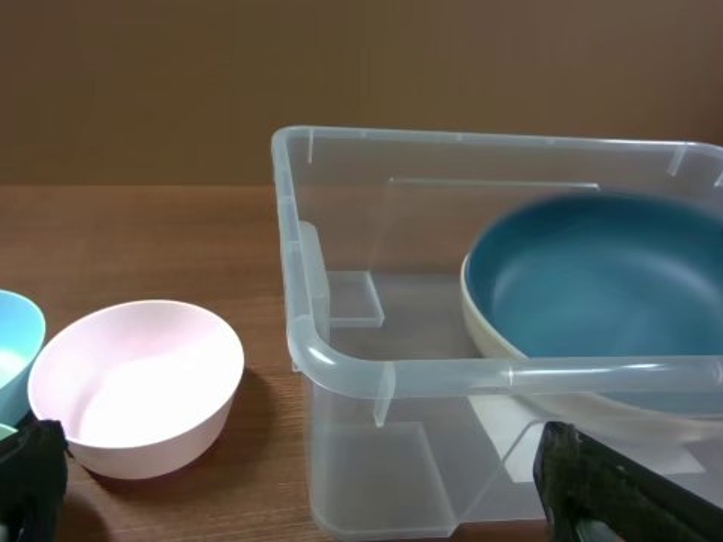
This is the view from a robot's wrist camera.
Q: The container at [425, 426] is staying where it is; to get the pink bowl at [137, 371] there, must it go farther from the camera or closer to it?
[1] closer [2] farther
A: 1
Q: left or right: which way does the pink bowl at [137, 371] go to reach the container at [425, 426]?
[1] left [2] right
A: 2
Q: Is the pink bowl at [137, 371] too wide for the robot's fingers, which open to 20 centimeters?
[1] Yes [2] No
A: 2
